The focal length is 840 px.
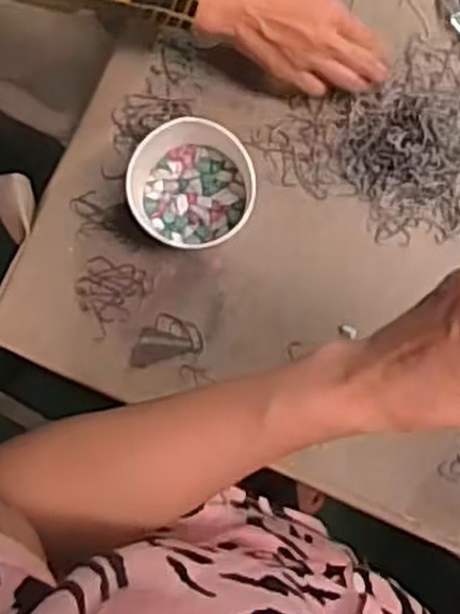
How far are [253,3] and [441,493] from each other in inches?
15.73

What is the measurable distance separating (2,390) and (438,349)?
1.070 m

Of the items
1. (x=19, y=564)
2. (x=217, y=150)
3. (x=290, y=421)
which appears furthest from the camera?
(x=217, y=150)

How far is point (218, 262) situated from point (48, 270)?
5.45 inches

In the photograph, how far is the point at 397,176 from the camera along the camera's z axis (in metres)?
0.669

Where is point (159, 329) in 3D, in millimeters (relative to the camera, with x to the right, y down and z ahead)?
(-57, 18, 677)

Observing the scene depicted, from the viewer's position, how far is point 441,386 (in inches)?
14.67

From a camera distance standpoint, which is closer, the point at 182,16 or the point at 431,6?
the point at 182,16

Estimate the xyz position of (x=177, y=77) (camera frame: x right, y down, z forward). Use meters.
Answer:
(-0.043, -0.189, 0.685)

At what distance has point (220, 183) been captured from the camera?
2.168ft

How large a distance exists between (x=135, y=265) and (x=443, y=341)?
35.8cm

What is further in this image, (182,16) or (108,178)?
(108,178)

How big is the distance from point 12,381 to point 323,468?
0.804 meters

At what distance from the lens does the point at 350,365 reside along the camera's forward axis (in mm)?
398

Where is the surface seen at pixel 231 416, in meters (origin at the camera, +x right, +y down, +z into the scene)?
(0.001, 0.052, 0.399)

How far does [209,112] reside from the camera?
68.6cm

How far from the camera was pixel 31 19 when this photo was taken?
85.5 centimetres

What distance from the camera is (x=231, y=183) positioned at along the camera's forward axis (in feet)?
2.165

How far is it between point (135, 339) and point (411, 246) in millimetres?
235

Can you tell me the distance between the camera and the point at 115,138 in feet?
2.231

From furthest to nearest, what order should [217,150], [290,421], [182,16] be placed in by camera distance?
[217,150]
[182,16]
[290,421]

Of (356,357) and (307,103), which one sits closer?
(356,357)

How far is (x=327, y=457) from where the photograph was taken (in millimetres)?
650
